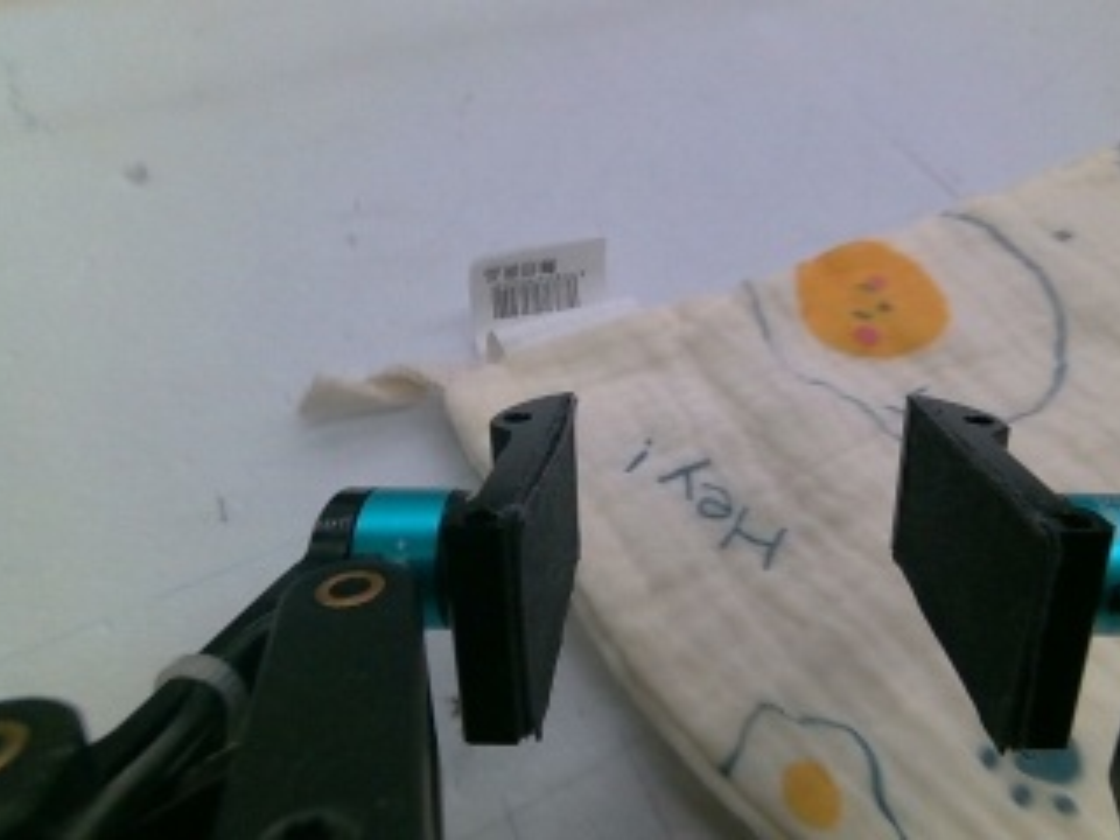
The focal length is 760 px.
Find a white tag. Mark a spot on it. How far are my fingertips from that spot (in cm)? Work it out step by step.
Where the fingertips would meet: pixel (730, 470), depth ≈ 11.4 cm
White tag: pixel (537, 281), depth ≈ 17.3 cm
Forward = object depth - fingertip depth = 17.3 - 11.4 = 5.9 cm
Right of the fingertips ≈ -3.9 cm
Down from the fingertips ≈ -3.9 cm
Total distance = √(forward² + right² + down²) = √(5.9² + (-3.9)² + (-3.9)²) = 8.1 cm
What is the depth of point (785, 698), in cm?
12.6
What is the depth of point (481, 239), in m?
0.181
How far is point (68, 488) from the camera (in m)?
0.136
